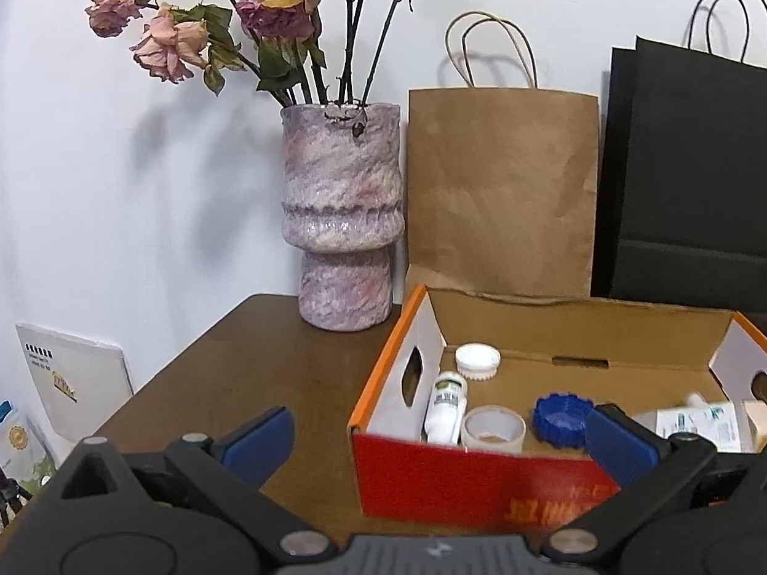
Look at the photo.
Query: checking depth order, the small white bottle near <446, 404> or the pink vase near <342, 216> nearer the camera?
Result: the small white bottle
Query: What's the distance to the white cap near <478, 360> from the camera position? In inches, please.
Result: 16.5 inches
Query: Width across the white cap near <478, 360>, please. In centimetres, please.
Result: 4.2 centimetres
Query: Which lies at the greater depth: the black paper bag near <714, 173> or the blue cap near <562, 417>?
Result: the black paper bag
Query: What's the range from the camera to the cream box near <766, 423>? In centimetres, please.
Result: 27.9 centimetres
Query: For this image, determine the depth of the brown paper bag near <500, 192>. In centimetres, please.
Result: 47.0 centimetres
